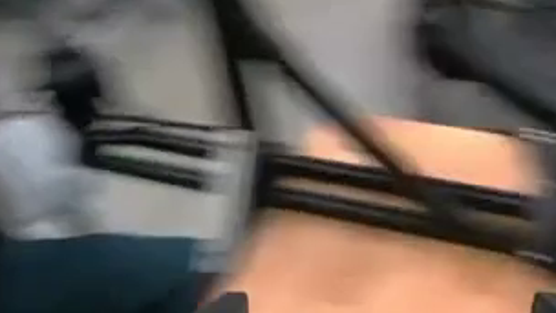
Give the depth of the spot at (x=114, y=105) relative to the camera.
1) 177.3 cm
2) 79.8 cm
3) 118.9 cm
2) 79.8 cm
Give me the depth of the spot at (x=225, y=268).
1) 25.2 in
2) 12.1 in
1) 25.2 in
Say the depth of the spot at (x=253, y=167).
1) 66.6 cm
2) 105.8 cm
1) 66.6 cm
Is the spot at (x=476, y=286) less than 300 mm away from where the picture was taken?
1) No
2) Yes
1) No
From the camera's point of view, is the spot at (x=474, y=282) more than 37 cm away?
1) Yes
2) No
1) Yes
